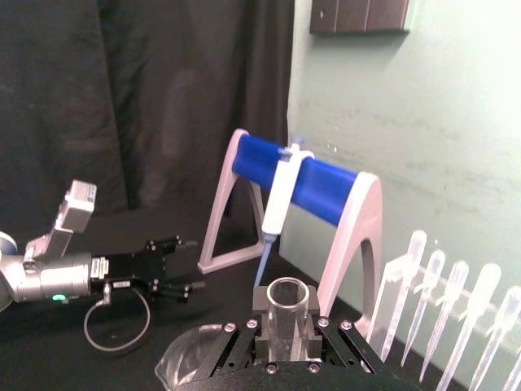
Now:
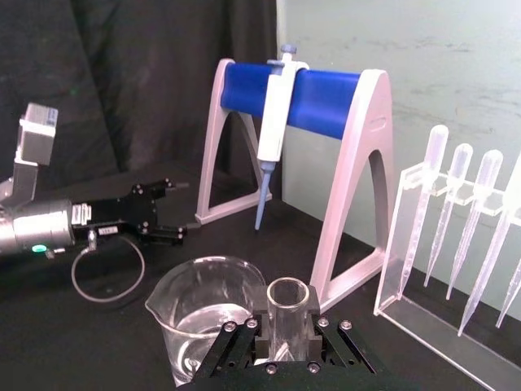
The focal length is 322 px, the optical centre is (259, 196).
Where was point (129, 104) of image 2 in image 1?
[145, 148]
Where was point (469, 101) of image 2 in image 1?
[456, 181]
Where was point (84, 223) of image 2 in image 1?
[101, 277]
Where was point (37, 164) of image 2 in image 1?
[72, 231]
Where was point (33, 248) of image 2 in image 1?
[54, 297]
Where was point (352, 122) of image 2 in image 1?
[347, 215]
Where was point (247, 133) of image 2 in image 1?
[253, 193]
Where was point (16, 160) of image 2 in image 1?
[56, 227]
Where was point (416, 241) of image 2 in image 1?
[396, 323]
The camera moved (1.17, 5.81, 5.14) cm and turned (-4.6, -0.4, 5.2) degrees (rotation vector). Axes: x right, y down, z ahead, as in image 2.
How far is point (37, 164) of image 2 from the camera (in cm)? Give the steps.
Same point in image 1: (72, 231)
Lens distortion: small
Without the rotation = (72, 231) rotated by (4.6, 0.4, -5.2) degrees = (79, 221)
Shift in y = 221 - 164 = 57 px
Pixels from centre = 221 - 196 = 25 px
Depth = (focal length × move down - pixels from centre × move ahead) / shift = (322 × 5.81 - 25 × 5.14) / 57 = (1870.82 - 128.5) / 57 = 1742.32 / 57 = 30.6 cm
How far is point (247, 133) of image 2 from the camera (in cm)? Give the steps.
Same point in image 1: (253, 193)
Lens distortion: small
Without the rotation = (253, 193) rotated by (4.6, 0.4, -5.2) degrees = (254, 168)
Shift in y = 168 - 133 = 35 px
Pixels from centre = 168 - 196 = -28 px
Depth = (focal length × move down - pixels from centre × move ahead) / shift = (322 × 5.81 - (-28) × 5.14) / 35 = (1870.82 - (-143.92)) / 35 = 2014.74 / 35 = 57.6 cm
